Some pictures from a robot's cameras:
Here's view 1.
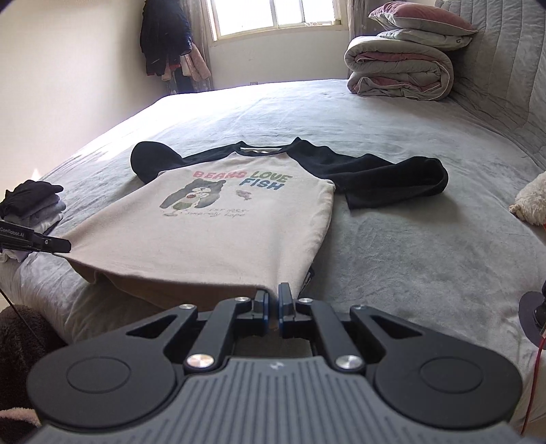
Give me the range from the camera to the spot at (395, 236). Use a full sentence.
By my estimate, the spot at (395, 236) is 299 millimeters from the camera.
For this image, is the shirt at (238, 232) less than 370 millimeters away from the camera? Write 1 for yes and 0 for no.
1
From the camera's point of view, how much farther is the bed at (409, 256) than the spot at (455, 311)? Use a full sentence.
Relative to the camera, the bed at (409, 256) is deeper than the spot at (455, 311) by 69 millimeters.
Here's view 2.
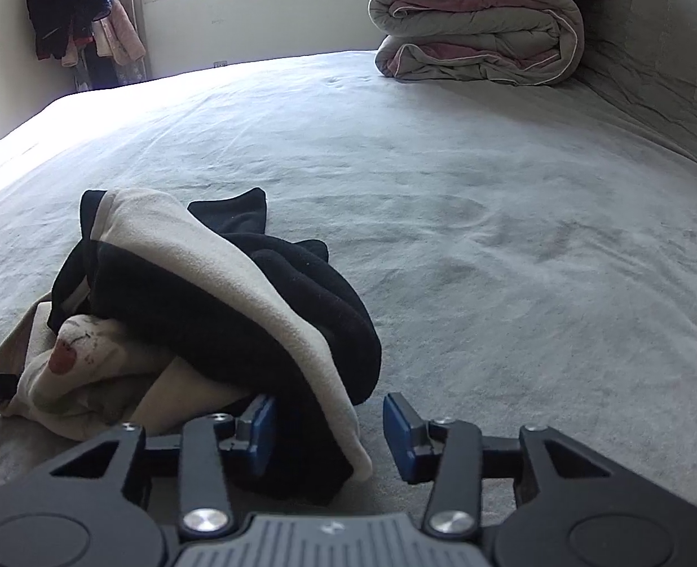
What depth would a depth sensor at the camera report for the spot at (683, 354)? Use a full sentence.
In camera coordinates, the spot at (683, 354) has a depth of 225 millimeters.
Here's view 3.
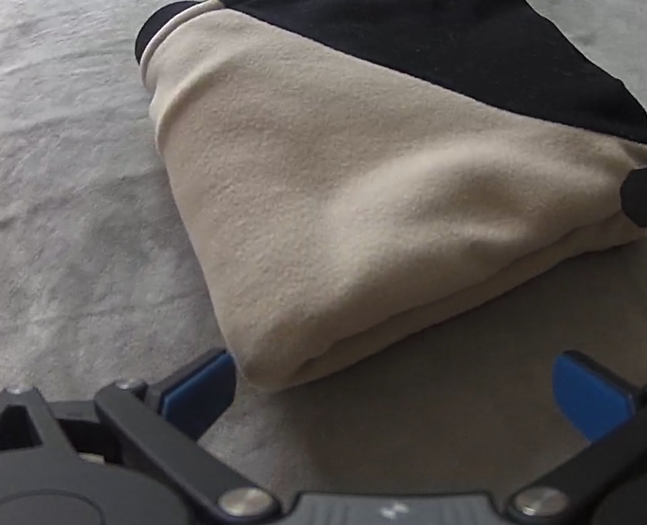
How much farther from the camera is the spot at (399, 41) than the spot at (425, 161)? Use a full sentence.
Subtracting the depth of the spot at (425, 161) from that of the spot at (399, 41) gives 32 millimeters.
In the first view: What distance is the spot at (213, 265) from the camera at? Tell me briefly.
The spot at (213, 265) sits 217 millimeters from the camera.
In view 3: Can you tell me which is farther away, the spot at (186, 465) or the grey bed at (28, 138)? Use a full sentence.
Between the spot at (186, 465) and the grey bed at (28, 138), the greater distance from the camera belongs to the grey bed at (28, 138).
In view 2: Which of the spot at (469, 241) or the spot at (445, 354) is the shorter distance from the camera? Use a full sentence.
The spot at (469, 241) and the spot at (445, 354) differ in depth, and the closer of them is the spot at (445, 354).
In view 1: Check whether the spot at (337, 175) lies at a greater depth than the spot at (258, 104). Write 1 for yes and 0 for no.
0
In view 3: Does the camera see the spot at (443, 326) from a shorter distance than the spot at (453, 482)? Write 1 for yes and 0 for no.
0
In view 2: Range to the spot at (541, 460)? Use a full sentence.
The spot at (541, 460) lies at roughly 68 millimeters from the camera.
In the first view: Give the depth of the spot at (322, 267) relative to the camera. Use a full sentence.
Measured from the camera, the spot at (322, 267) is 278 millimeters away.
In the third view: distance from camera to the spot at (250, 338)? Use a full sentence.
The image puts the spot at (250, 338) at a depth of 154 millimeters.
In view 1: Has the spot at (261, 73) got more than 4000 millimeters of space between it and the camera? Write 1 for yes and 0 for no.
0
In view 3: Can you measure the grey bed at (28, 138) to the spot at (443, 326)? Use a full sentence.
distance from the grey bed at (28, 138) to the spot at (443, 326) is roughly 219 millimeters
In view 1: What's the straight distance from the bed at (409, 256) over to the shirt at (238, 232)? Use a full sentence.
Going straight from the bed at (409, 256) to the shirt at (238, 232) covers 199 millimeters.
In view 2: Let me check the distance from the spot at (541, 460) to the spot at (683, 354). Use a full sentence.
A straight line from the spot at (541, 460) to the spot at (683, 354) would be 257 millimeters long.
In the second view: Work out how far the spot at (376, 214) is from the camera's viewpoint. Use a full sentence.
The spot at (376, 214) appears at a camera distance of 392 millimeters.
